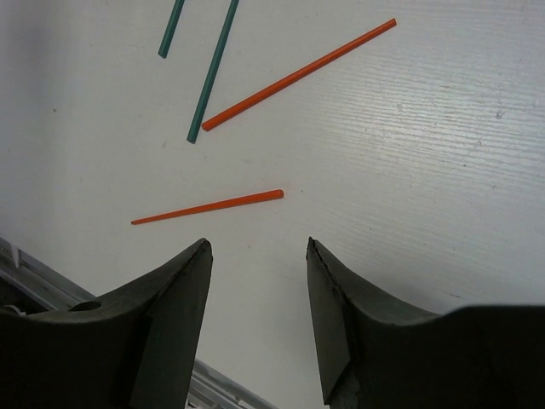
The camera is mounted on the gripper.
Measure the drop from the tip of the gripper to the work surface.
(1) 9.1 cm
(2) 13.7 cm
2

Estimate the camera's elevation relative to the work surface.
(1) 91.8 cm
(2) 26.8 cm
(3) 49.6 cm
2

